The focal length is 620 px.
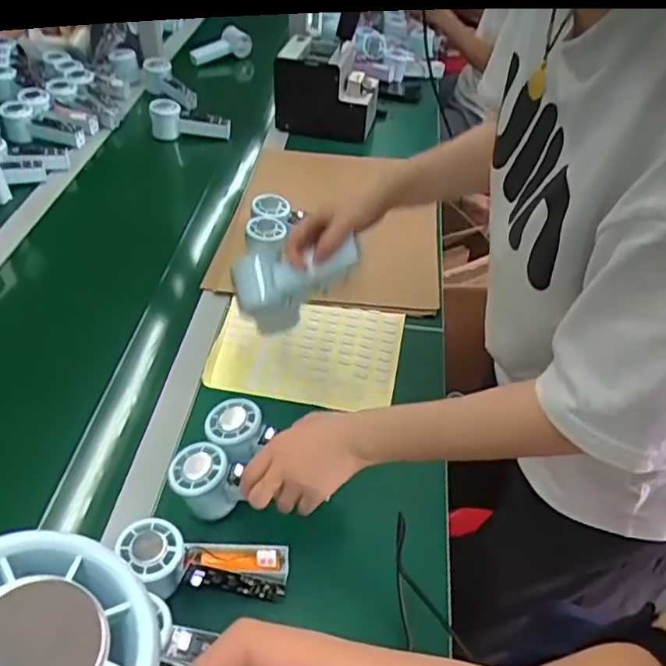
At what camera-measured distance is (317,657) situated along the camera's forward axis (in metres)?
0.19

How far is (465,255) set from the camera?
1477 millimetres

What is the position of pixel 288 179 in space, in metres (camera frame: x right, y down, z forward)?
(-0.081, -0.282, 1.140)

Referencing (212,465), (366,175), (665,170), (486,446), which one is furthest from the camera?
(366,175)

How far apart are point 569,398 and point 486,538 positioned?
36.0 centimetres

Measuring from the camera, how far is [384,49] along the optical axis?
1324 mm

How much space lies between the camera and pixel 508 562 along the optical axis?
0.71 meters

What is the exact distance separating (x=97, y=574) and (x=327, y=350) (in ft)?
2.06

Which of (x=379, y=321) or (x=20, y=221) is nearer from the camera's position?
(x=379, y=321)

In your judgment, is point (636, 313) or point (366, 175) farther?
point (366, 175)

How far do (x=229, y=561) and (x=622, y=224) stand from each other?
42.4 cm

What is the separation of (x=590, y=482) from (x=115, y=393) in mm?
1188

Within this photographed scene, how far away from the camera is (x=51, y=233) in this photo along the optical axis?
1.08 m

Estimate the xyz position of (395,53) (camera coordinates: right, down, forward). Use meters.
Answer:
(0.134, -0.597, 1.321)

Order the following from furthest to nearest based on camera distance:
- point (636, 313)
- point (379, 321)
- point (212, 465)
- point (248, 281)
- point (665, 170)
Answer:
point (379, 321) > point (248, 281) > point (212, 465) > point (636, 313) > point (665, 170)

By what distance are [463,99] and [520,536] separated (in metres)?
1.22

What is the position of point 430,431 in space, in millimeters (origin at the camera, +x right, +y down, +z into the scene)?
(83, 83, 521)

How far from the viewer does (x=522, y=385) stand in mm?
493

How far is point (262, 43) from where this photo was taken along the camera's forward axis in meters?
1.40

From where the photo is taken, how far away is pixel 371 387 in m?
0.76

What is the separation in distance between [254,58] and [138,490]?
107.7 centimetres

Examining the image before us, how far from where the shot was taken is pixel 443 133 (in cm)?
130.3

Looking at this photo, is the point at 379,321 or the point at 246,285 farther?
the point at 379,321
